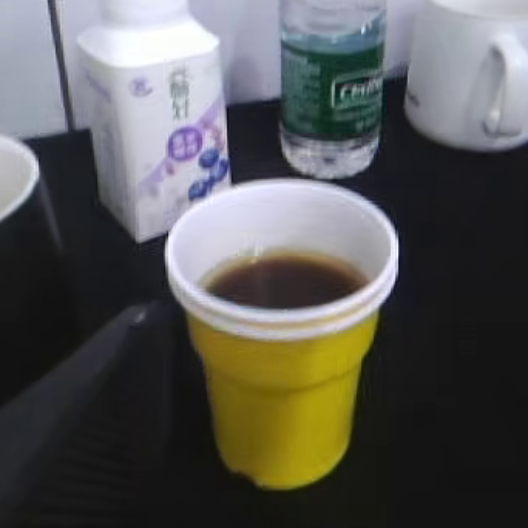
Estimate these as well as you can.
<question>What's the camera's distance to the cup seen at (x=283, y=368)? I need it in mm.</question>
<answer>216 mm</answer>
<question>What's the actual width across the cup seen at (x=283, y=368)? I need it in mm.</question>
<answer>57 mm</answer>
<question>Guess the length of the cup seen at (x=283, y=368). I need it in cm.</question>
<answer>9.6 cm</answer>
